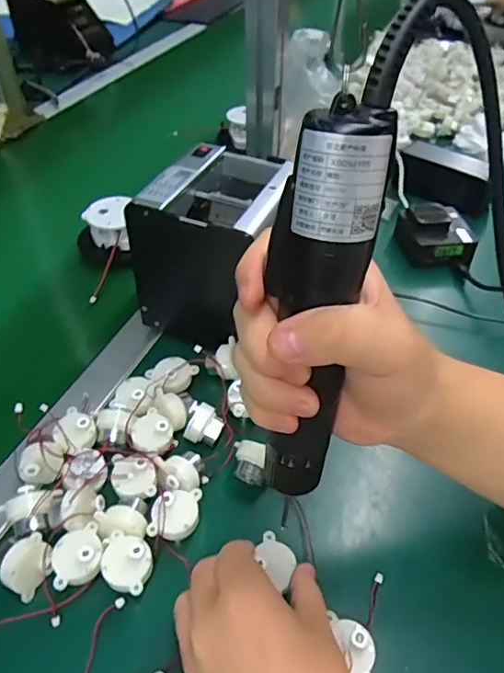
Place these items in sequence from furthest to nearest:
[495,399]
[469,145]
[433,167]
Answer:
[469,145], [433,167], [495,399]

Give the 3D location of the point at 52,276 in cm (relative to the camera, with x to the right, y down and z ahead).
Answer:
(-38.3, -11.6, 101.7)

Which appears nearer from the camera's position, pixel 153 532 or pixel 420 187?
pixel 153 532

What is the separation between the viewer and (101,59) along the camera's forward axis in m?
1.005

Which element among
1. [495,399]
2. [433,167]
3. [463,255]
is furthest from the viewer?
[433,167]

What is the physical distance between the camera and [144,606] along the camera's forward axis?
0.340 m

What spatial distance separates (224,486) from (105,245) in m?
0.314

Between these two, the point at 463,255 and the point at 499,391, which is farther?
the point at 463,255

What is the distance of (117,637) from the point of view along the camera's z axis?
323 mm

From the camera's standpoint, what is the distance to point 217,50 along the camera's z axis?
133.7cm

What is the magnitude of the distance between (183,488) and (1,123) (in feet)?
2.184

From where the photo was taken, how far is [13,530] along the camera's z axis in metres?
0.364

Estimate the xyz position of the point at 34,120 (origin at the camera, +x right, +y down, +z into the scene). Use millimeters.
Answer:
(-340, -337, 827)

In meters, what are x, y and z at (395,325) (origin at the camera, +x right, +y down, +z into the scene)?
(0.063, -0.005, 0.230)

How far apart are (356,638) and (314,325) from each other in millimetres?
208

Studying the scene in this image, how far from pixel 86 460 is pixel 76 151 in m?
0.782

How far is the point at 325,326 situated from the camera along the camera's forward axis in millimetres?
219

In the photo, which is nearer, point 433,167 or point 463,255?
point 463,255

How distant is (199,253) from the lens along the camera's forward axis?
0.433 meters

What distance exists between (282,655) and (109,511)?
0.527ft

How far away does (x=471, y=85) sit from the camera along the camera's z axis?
91.5 cm

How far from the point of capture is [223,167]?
0.500 metres

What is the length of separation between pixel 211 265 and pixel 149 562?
22.9 centimetres
